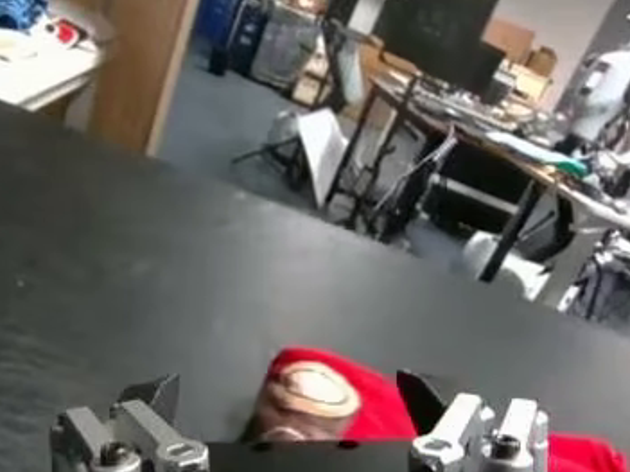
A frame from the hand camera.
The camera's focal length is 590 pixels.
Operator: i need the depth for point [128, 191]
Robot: 0.51 metres, roughly.
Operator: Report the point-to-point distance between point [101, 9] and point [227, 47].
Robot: That's roughly 5.57 metres.
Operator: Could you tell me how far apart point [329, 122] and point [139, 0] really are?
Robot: About 2.46 metres.
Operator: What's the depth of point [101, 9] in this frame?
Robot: About 1.29 metres from the camera.
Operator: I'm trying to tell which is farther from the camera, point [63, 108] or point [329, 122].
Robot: Point [329, 122] is the farther one.
